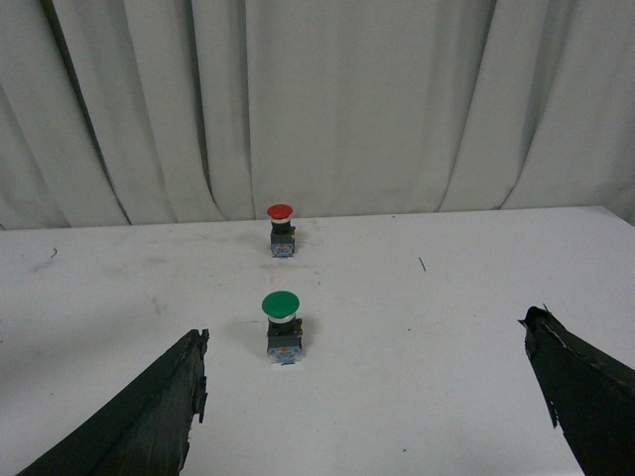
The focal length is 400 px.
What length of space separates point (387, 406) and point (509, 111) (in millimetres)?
474

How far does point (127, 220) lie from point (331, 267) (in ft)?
1.283

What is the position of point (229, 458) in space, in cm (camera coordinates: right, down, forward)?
(-7.6, 18.5, 33.6)

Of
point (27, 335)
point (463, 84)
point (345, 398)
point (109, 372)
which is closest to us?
point (345, 398)

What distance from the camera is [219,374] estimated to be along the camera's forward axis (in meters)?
0.415

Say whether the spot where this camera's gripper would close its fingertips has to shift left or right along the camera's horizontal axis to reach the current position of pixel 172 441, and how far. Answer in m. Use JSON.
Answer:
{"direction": "left", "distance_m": 0.038}

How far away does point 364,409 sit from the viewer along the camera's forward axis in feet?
1.230

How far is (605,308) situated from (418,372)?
0.886 feet

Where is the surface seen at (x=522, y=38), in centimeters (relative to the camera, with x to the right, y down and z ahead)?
(28.1, -28.2, 53.9)

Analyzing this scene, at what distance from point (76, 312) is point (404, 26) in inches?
22.71

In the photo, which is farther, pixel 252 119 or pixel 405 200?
pixel 405 200

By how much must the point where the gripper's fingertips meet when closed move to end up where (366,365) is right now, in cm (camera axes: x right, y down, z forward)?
(4.4, 10.8, 31.9)

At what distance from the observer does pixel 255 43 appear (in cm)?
53.0

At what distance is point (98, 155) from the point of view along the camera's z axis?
626 mm

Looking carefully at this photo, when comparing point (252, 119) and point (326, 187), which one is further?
point (326, 187)

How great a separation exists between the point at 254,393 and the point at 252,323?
103 millimetres

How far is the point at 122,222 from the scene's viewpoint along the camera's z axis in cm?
70.7

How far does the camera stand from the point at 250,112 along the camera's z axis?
1.905 feet

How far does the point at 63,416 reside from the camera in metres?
0.377

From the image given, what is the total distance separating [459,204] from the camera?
0.706m

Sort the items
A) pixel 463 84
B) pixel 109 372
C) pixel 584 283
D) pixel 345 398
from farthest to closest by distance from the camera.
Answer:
pixel 463 84 > pixel 584 283 > pixel 109 372 > pixel 345 398

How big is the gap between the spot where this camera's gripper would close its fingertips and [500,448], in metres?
0.320

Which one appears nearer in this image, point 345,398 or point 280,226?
point 345,398

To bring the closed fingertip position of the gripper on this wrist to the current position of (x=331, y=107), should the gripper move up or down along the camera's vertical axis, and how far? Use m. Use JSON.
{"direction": "up", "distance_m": 0.225}

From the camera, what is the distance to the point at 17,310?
0.515 m

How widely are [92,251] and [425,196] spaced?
56.5cm

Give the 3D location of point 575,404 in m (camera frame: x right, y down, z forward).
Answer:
(0.055, 0.034, 0.083)
